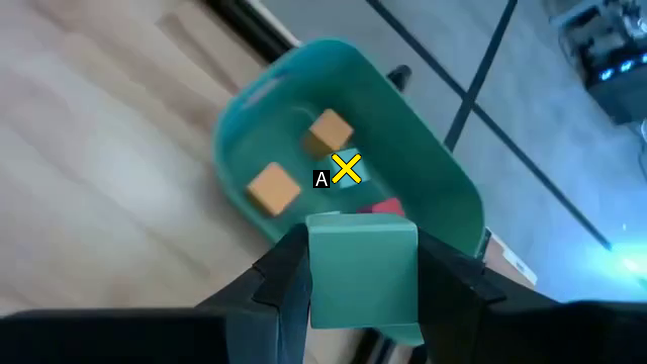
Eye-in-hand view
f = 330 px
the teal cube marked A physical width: 4.0 cm
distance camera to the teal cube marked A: 28.4 cm
